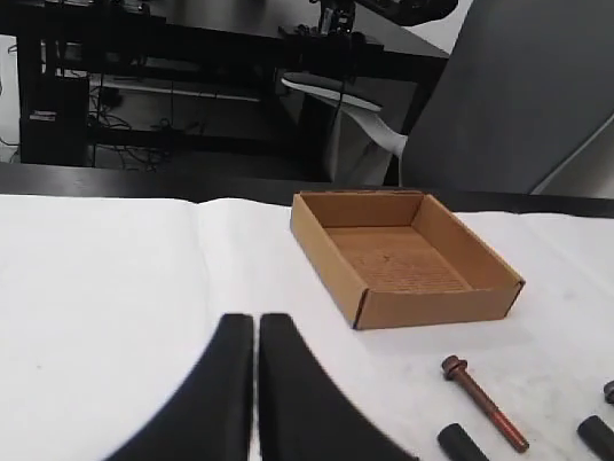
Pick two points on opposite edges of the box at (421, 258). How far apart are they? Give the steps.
Actual size ≈ 16.7 cm
Opposite edges: (309, 261), (500, 257)
Size in the image = √((500 − 309)² + (261 − 257)²) = 191 px
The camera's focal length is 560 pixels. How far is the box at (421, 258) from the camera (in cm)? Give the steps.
Distance = focal length × actual size / size in the image = 560 × 16.7 / 191 = 49.0 cm
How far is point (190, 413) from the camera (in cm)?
7.9
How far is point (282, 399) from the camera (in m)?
0.08
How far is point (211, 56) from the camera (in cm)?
132.7
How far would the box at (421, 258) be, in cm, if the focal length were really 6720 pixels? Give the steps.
Distance = focal length × actual size / size in the image = 6720 × 16.7 / 191 = 587.6 cm
